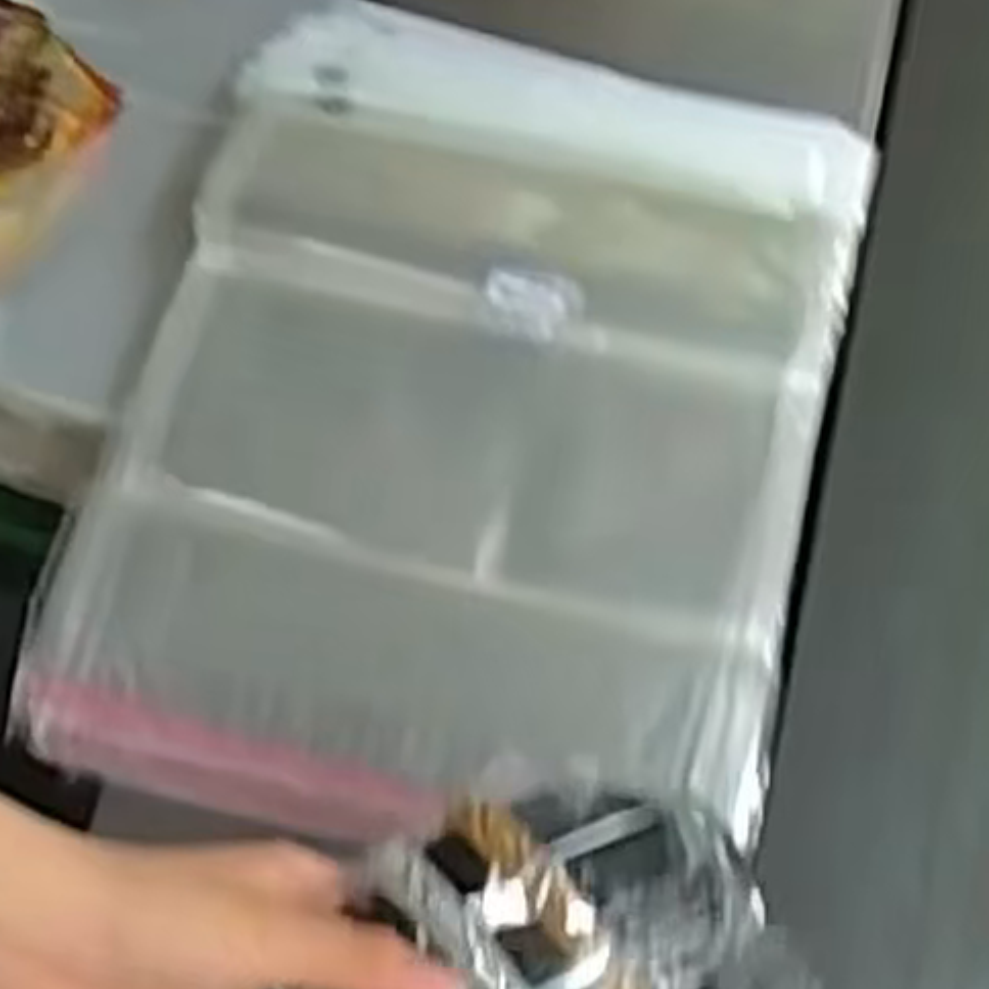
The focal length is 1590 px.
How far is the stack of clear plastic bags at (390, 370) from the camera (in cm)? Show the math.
Edge pixels: (520, 43), (319, 837)
Physical span ≈ 33.8 cm
Span in pixels = √((520 - 319)² + (837 - 43)²) = 819 px
Distance from the camera = focal length · physical span / span in pixels = 1590 · 33.8 / 819 = 65.6 cm
